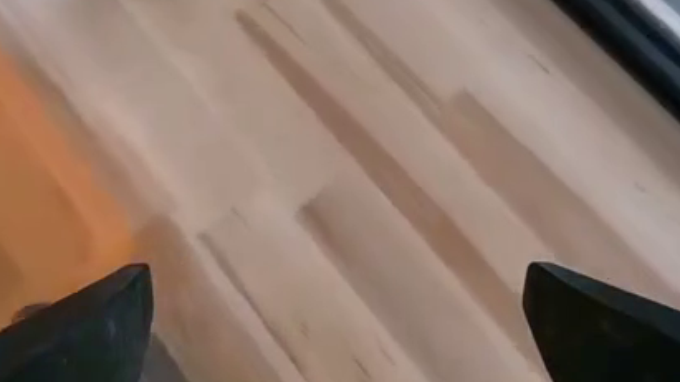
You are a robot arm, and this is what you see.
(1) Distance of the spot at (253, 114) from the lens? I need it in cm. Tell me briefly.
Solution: Roughly 29 cm.
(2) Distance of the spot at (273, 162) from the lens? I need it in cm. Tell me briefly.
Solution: Roughly 29 cm.
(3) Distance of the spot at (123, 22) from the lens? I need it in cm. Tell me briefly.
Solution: Roughly 31 cm.
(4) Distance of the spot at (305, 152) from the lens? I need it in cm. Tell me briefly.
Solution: Roughly 29 cm.
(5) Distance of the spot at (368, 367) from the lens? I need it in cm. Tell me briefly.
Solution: Roughly 26 cm.
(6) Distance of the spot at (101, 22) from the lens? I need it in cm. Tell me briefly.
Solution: Roughly 31 cm.
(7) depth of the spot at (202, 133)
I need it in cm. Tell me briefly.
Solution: 29 cm, roughly.
